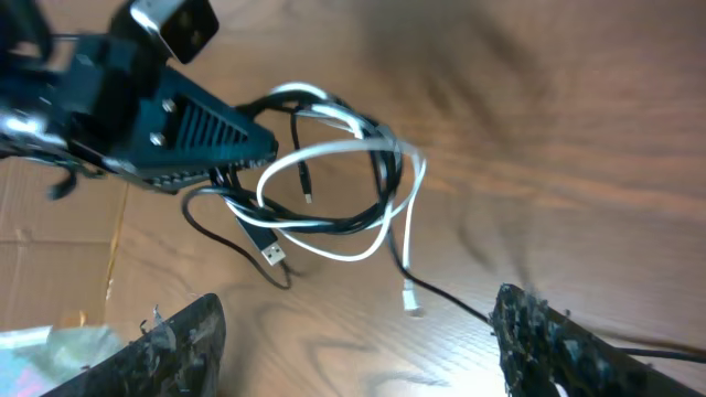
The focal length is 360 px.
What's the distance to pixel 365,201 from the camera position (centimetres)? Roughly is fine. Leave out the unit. 42
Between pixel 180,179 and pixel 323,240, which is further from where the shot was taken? pixel 323,240
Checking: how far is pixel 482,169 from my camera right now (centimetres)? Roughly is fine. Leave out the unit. 33
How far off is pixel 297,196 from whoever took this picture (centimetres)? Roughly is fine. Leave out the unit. 49
